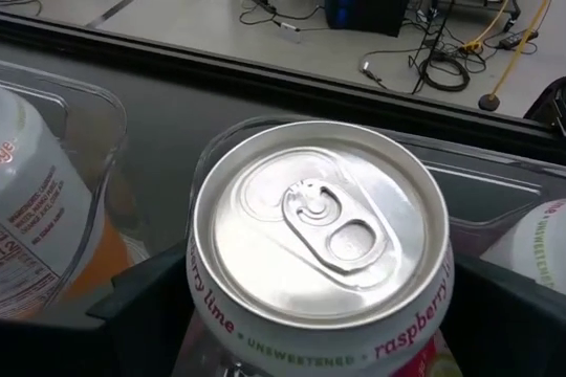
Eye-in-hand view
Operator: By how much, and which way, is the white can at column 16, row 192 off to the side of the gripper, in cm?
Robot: left 8.8 cm
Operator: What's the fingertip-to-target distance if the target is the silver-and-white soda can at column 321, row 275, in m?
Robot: about 0.041 m
